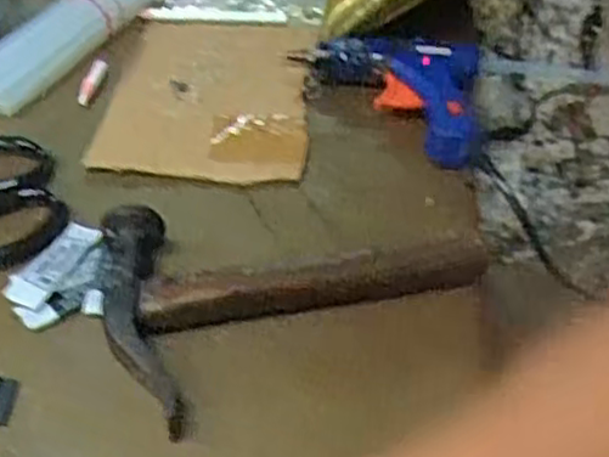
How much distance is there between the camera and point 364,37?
0.543 m

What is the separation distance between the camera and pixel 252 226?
0.456m

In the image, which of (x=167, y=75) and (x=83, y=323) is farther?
(x=167, y=75)

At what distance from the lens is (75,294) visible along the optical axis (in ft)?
1.347

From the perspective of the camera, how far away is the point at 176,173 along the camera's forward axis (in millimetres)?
478

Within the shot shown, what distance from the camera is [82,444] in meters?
0.355

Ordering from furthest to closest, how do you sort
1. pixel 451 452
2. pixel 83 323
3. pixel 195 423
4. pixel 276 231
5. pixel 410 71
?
pixel 410 71 → pixel 276 231 → pixel 83 323 → pixel 195 423 → pixel 451 452

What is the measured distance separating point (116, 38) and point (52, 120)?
104 mm

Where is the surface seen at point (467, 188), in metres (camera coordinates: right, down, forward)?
(0.090, -0.022, 0.477)

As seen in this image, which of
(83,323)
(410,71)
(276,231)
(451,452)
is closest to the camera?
(451,452)

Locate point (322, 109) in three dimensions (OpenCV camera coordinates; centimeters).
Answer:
(1.1, -7.6, 53.9)

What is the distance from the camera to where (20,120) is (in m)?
0.518

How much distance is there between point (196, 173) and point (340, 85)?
0.126m

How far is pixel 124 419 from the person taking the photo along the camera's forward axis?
36.4 cm

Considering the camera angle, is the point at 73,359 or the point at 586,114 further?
the point at 586,114

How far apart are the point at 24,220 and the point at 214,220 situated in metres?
0.103

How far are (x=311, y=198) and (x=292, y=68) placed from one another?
0.398 ft

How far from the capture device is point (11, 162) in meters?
0.481

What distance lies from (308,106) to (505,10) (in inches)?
6.72

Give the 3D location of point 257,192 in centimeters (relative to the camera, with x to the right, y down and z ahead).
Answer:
(-2.7, -2.0, 47.5)

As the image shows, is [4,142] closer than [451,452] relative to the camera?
No

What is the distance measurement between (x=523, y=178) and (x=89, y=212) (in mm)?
323

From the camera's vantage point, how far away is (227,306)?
1.286ft
